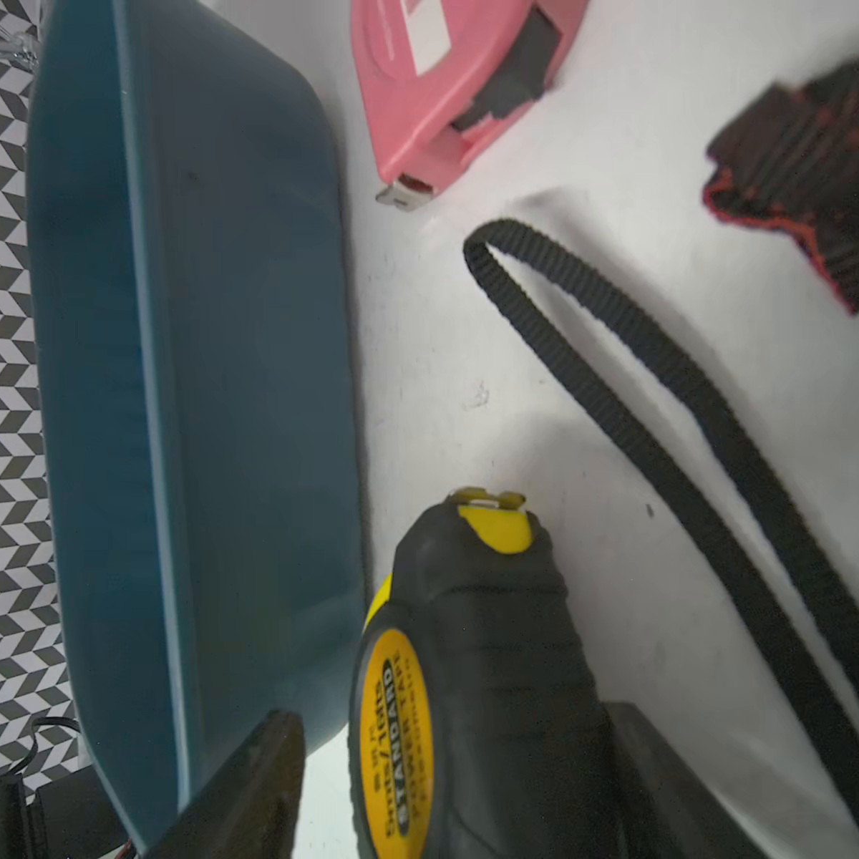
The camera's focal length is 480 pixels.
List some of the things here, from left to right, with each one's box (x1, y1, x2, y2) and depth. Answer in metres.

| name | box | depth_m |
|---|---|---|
| blue plastic bin | [27, 0, 365, 853] | 0.105 |
| black plastic part | [30, 766, 127, 859] | 0.325 |
| pink tape measure | [351, 0, 588, 211] | 0.098 |
| black plastic part | [452, 7, 560, 132] | 0.095 |

